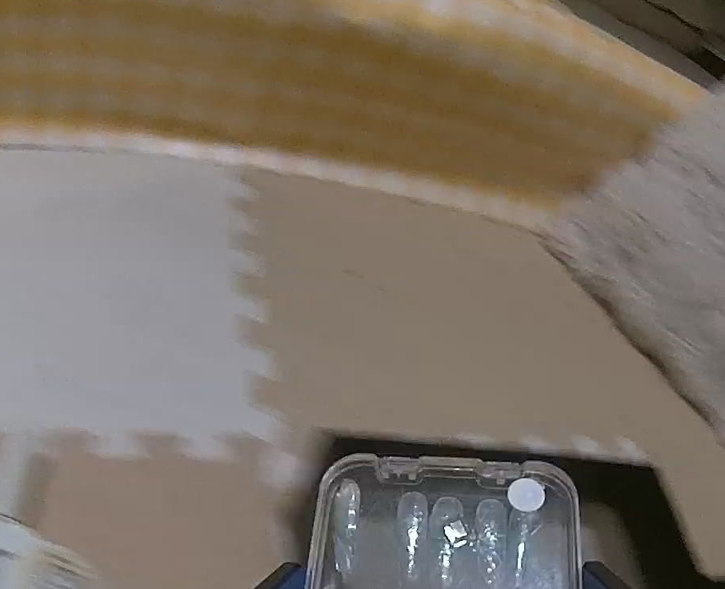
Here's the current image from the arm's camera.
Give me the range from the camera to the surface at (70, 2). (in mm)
Looks like 365 millimetres.
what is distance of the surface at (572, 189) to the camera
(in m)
Around 0.607 metres.
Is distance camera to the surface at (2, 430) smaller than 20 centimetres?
No.
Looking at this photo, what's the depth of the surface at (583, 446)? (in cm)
About 39.6 centimetres.
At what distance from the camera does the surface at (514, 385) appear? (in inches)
It's roughly 16.5 inches from the lens.
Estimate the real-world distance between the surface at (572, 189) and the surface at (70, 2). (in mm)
They're about 509 millimetres apart.
